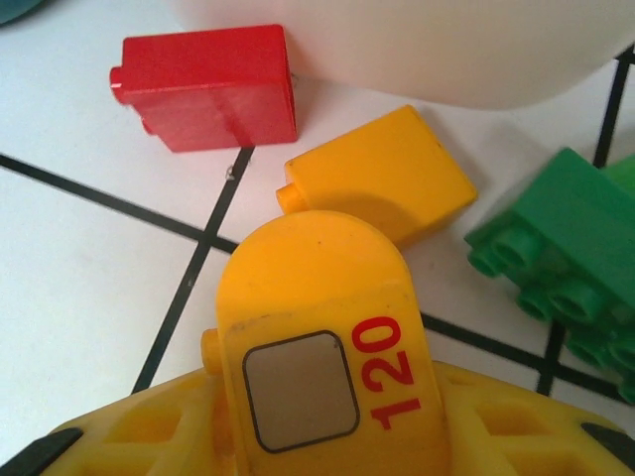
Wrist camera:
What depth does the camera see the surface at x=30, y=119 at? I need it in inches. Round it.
About 5 in
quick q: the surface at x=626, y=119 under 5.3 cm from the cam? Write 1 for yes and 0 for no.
0
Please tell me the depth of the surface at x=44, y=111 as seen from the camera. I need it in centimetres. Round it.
About 12 cm
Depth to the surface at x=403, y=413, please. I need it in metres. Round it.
About 0.07 m
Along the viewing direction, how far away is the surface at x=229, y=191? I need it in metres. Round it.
About 0.12 m
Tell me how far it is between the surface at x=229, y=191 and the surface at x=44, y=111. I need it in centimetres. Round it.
About 7 cm
